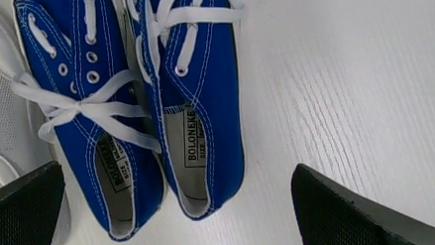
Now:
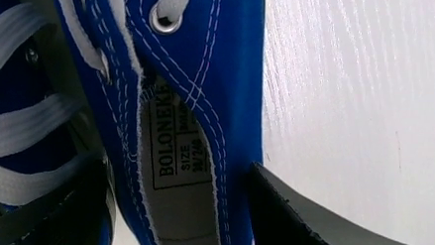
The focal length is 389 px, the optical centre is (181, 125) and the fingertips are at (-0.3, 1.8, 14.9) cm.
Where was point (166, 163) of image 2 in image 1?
[192, 153]
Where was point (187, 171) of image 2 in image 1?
[203, 158]
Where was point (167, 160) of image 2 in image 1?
[193, 151]
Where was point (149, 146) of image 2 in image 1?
[182, 142]
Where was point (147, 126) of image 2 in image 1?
[181, 129]
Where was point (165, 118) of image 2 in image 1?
[192, 128]
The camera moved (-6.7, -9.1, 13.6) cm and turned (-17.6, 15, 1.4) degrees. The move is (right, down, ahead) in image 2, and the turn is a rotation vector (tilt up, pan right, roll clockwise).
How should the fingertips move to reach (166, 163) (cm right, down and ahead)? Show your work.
Same point in image 1: (192, 153)
Lens distortion: small
With the camera's turn undone = (192, 153) rotated by (17.6, -15, -1.4) degrees = (86, 31)
Shift in y = 31 − 163 = -132 px
Pixels from centre = 31 − 125 = -94 px
Depth = (focal length × move down − pixels from centre × move ahead) ÷ shift = (389 × (-9.1) − (-94) × 13.6) ÷ (-132) = (-3539.9 − (-1278.4)) ÷ (-132) = -2261.5 ÷ (-132) = 17.1 cm
Right of the camera = (x − centre x) × depth ÷ focal length = (166 − 181) × 17.1 ÷ 389 = -0.7 cm
Down from the camera = (y − centre y) × depth ÷ focal length = (163 − 125) × 17.1 ÷ 389 = 1.7 cm
Offset = (right, down, depth) − fingertips = (-0.7, 1.7, 17.1) − (-0.3, 1.8, 14.9) = (-0.4, -0.1, 2.2) cm
Between the fingers? maybe
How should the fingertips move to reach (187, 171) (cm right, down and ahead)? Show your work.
Same point in image 1: (203, 158)
Lens distortion: small
With the camera's turn undone = (203, 158) rotated by (17.6, -15, -1.4) degrees = (98, 36)
Shift in y = 36 − 171 = -135 px
Pixels from centre = 36 − 125 = -89 px
Depth = (focal length × move down − pixels from centre × move ahead) ÷ shift = (389 × (-9.1) − (-89) × 13.6) ÷ (-135) = (-3539.9 − (-1210.4)) ÷ (-135) = -2329.5 ÷ (-135) = 17.3 cm
Right of the camera = (x − centre x) × depth ÷ focal length = (187 − 181) × 17.3 ÷ 389 = 0.3 cm
Down from the camera = (y − centre y) × depth ÷ focal length = (171 − 125) × 17.3 ÷ 389 = 2.0 cm
Offset = (right, down, depth) − fingertips = (0.3, 2.0, 17.3) − (-0.3, 1.8, 14.9) = (0.6, 0.2, 2.4) cm
Between the fingers? no
